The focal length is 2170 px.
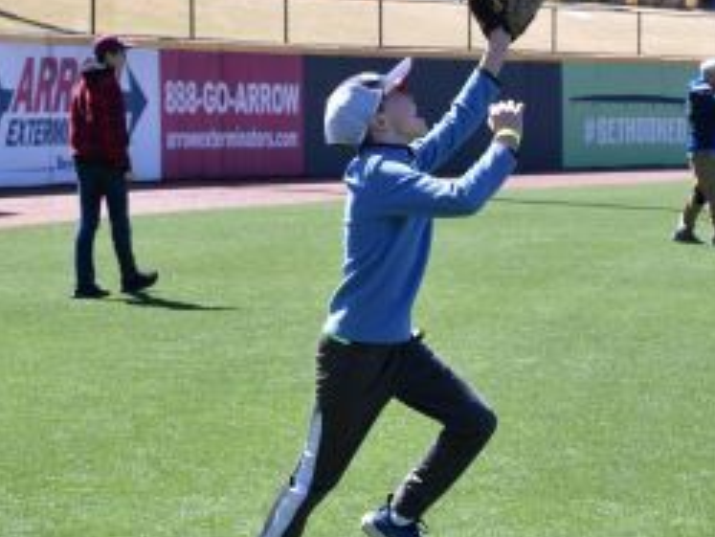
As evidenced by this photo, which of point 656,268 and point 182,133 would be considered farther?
point 182,133

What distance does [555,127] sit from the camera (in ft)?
141

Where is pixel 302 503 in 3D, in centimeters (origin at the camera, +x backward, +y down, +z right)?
(-708, 76, -18)

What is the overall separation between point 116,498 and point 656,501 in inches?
91.4

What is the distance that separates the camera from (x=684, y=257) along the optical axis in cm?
2173

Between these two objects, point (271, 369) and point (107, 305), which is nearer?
point (271, 369)

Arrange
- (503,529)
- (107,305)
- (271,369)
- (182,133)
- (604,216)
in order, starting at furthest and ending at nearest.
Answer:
(182,133), (604,216), (107,305), (271,369), (503,529)

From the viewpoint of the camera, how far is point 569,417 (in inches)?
457

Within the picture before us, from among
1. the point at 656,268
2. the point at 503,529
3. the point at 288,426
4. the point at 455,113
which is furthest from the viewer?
the point at 656,268

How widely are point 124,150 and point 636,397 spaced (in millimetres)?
6434

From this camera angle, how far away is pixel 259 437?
433 inches

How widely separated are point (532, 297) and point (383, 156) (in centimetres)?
1114

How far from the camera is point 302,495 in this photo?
7089 mm

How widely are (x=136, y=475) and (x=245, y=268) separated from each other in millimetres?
10651

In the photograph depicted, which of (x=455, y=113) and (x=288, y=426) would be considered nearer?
(x=455, y=113)

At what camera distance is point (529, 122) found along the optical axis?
4183 cm

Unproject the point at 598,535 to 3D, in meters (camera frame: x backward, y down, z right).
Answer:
(-8.65, 1.06, 0.96)

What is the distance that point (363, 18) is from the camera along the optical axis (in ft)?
165

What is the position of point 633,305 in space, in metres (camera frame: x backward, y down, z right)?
(-17.10, 0.29, 2.17)

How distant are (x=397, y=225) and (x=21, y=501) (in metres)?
3.04

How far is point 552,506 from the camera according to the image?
363 inches

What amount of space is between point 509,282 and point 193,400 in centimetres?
748

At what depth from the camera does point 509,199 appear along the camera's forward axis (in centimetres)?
3264
